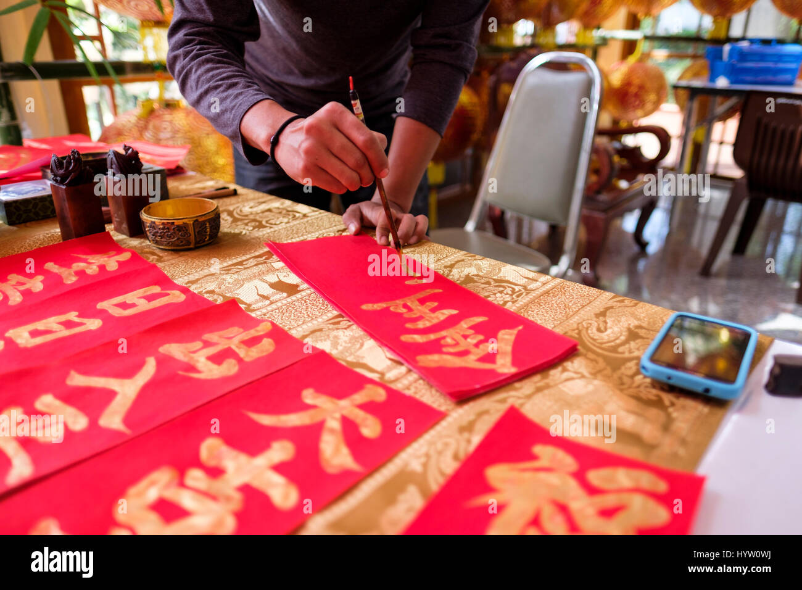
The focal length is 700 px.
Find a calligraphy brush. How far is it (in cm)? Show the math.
Pixel: (379, 181)
Edges: (348, 76), (403, 259)
Span in the image = sqrt((403 - 348)^2 + (259 - 76)^2) = 191 px
Real span ≈ 22.7 cm
Distance from the camera = focal length * real span / span in the image = 700 * 22.7 / 191 = 83.2 cm
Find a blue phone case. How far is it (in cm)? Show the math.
Pixel: (694, 379)
Edges: (641, 360), (748, 368)
Span in the image = sqrt((748 - 641)^2 + (368 - 360)^2) = 107 px
Real span ≈ 9.0 cm
Distance from the camera = focal length * real span / span in the image = 700 * 9.0 / 107 = 58.9 cm
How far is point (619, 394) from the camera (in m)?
0.59
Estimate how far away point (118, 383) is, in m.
0.60
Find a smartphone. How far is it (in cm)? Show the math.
Pixel: (701, 355)
Edges: (644, 352), (751, 358)
Span in the image = sqrt((751 - 644)^2 + (358 - 352)^2) = 107 px
Real span ≈ 9.3 cm
Distance from the camera = focal length * real span / span in the image = 700 * 9.3 / 107 = 60.8 cm
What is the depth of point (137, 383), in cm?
59.9
